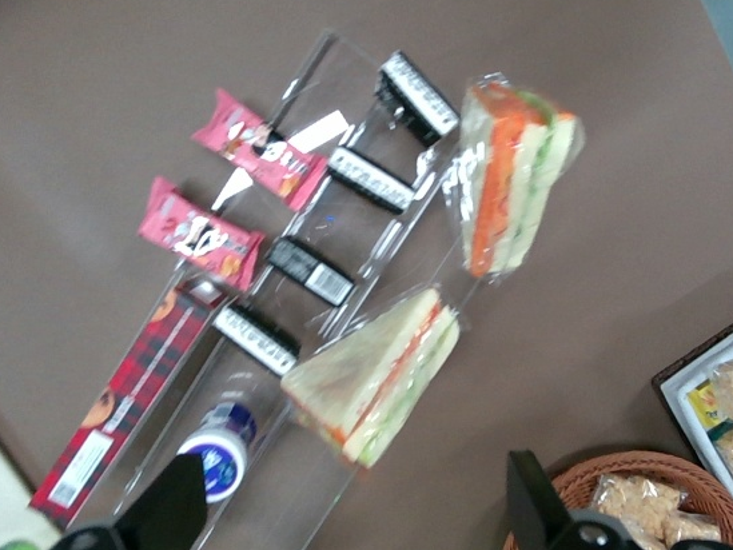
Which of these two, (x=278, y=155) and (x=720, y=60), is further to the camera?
(x=720, y=60)

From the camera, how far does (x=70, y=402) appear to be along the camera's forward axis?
569 mm

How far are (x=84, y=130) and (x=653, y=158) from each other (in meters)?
0.615

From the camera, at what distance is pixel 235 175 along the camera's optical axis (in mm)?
548

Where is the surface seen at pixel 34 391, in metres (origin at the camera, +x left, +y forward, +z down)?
(0.357, 0.566, 0.126)

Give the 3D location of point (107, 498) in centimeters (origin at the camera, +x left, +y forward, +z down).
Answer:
(28.7, 58.0, 24.9)

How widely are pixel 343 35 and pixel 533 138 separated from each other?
1.025ft

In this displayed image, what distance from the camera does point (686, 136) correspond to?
56.2cm

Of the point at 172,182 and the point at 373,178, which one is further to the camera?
the point at 172,182

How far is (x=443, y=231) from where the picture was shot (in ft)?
1.844

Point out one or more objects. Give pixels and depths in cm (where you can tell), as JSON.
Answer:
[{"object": "wicker basket", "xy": [654, 511], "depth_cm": 55.9}, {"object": "clear rack", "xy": [362, 186]}]

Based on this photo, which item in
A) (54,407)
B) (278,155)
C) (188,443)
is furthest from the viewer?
(54,407)

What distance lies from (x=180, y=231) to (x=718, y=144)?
591 mm

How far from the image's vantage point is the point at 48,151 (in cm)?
54.4

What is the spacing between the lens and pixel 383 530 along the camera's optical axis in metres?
0.598

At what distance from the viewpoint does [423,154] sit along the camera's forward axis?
54.9 centimetres

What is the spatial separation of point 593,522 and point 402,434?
1.671ft

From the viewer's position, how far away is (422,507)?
59.6 cm
